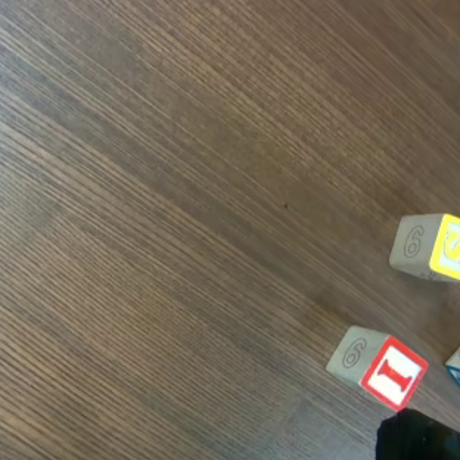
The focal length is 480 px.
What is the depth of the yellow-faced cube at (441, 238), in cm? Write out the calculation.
Physical size ≈ 3.4 cm
Opposite edges: (428, 279), (449, 215)
Size in the image = √((449 - 428)² + (279 - 215)²) = 67 px
Depth = focal length · physical size / size in the image = 480 · 3.4 / 67 = 24.4 cm
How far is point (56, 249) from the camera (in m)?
0.229
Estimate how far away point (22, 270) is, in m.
0.226
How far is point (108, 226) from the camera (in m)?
0.234
